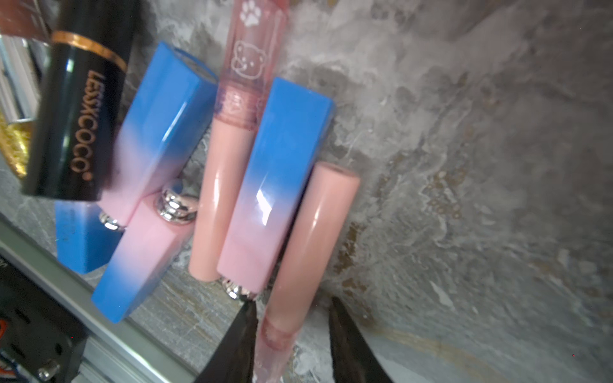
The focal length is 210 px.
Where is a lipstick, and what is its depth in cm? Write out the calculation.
Position in the image: (311, 231)
Edges: (279, 268), (319, 282)
Size in the image = sqrt((319 - 279)^2 + (282 - 268)^2) = 42 px
True size: about 1.6 cm
Distance from the camera = focal length * true size / size in the image = 210 * 1.6 / 42 = 8.0 cm
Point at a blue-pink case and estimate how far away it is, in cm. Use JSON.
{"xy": [275, 172], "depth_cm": 7.0}
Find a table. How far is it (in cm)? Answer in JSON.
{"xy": [465, 165], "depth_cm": 7.1}
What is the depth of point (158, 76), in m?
0.072
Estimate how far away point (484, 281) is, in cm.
7.8
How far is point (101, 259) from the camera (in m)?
0.105
